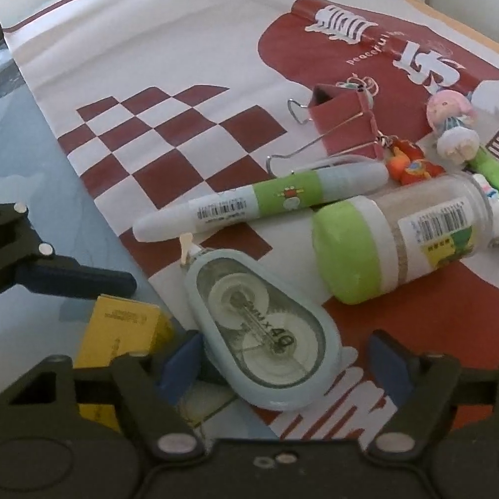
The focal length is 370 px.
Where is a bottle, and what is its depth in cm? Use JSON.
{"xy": [373, 245], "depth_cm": 14.7}
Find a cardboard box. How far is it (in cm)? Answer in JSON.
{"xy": [120, 327], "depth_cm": 13.7}
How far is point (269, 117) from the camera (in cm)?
24.3
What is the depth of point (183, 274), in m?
0.185
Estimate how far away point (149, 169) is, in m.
0.214
